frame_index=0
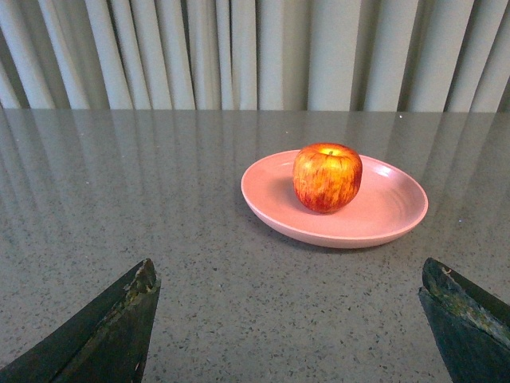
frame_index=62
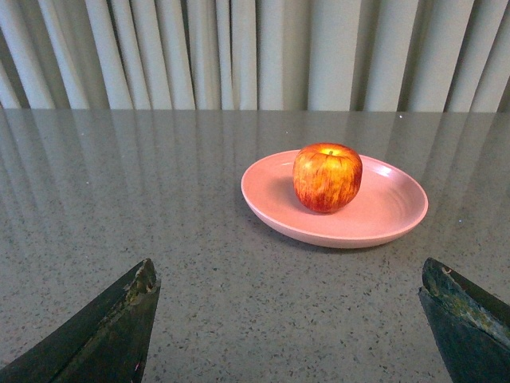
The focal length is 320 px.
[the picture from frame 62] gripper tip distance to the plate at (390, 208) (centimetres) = 27.2
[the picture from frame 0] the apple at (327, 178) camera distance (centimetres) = 29.5
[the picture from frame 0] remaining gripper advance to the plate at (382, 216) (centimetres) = 19.5
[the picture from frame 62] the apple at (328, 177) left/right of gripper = right
